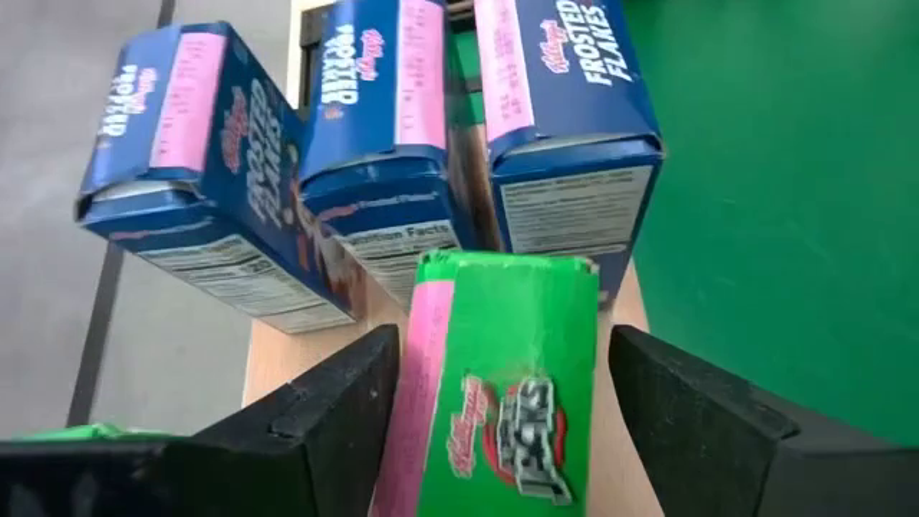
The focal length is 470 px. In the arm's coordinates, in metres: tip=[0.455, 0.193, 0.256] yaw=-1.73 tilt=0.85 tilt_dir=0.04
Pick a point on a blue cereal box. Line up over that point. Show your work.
Blue cereal box: pixel (190, 194)
Going straight down, the gripper lands at: (506, 343)
Offset right in the image ≈ -0.084 m
Offset up in the image ≈ 0.043 m
Image right, in the arm's axes = (cos(yaw), sin(yaw)) = (cos(-1.73), sin(-1.73)) = (-0.159, -0.987)
Image up, in the arm's axes = (-sin(yaw), cos(yaw)) = (0.987, -0.159)
Move = offset right × image right + offset up × image up = -0.084 × (-0.159, -0.987) + 0.043 × (0.987, -0.159) = (0.056, 0.076) m
Goal = tip + move = (0.455, 0.193) + (0.056, 0.076) = (0.511, 0.269) m
Distance to move = √(0.056² + 0.076²) = 0.094 m
Lined up before the move (within 0.02 m)? 0.094 ≥ 0.02, so no
